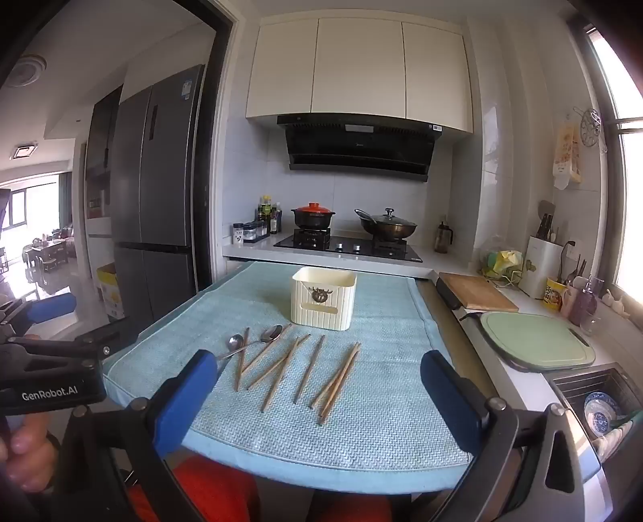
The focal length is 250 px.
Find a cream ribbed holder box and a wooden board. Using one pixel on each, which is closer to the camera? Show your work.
Cream ribbed holder box: at (322, 294), depth ≈ 61.4 cm
Wooden board: at (476, 292), depth ≈ 72.3 cm
Comparison: 61.4 < 72.3
Closer: cream ribbed holder box
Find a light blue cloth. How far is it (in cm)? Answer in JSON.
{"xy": [385, 439], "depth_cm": 31.9}
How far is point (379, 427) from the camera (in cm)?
34.5
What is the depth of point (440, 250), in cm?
142.5
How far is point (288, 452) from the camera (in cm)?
29.5
